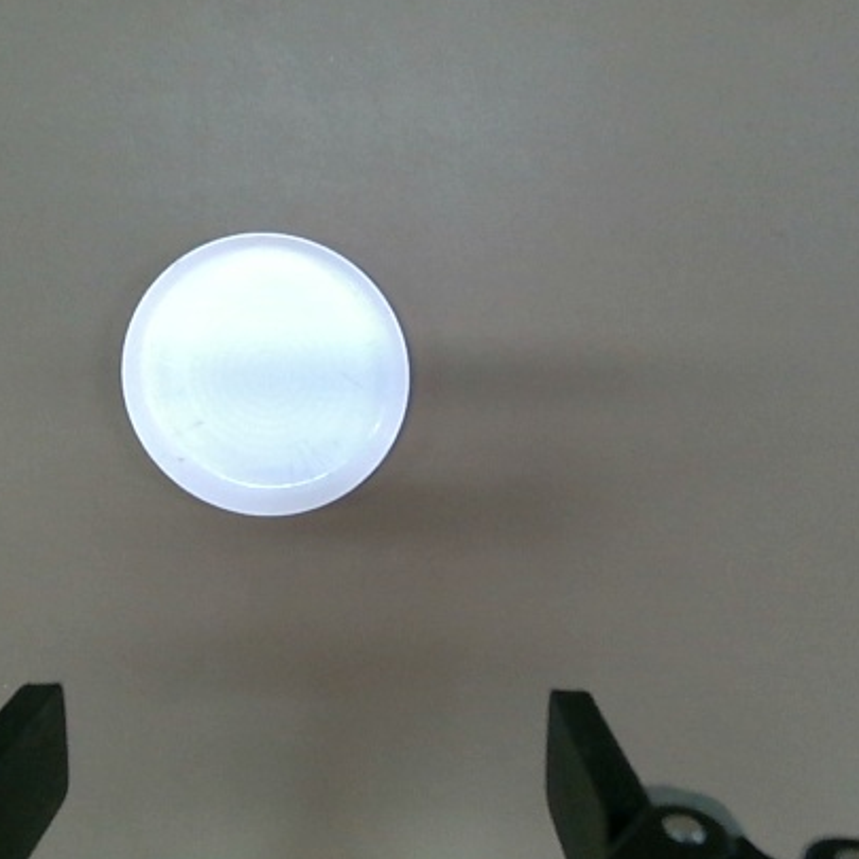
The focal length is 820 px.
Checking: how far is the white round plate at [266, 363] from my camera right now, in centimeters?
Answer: I'd say 53.8 cm.
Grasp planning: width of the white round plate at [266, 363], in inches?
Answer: It's about 7.3 in across.
